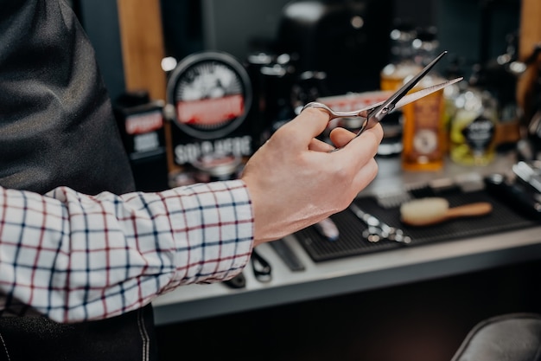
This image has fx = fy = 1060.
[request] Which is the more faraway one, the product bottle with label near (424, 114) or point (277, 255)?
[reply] product bottle with label near (424, 114)
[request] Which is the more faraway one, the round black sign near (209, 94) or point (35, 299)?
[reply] round black sign near (209, 94)
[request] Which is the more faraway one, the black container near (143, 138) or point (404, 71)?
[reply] point (404, 71)
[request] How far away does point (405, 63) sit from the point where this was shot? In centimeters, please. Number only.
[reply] 167.8
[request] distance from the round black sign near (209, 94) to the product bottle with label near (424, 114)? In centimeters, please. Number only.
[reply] 32.9
